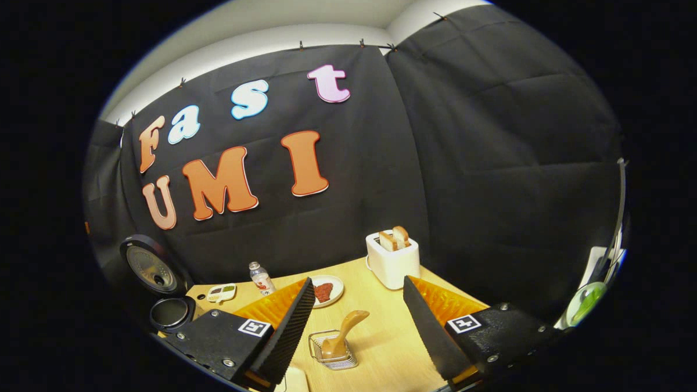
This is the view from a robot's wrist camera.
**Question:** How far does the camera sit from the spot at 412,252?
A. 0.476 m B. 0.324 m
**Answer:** A

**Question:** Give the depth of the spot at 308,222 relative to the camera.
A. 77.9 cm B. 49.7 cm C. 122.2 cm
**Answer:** A

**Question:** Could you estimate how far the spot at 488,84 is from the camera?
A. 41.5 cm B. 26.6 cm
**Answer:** A

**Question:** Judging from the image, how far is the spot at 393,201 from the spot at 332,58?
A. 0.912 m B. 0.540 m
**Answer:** A

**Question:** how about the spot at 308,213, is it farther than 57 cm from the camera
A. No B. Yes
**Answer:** B

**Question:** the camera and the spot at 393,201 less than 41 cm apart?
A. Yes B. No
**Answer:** B

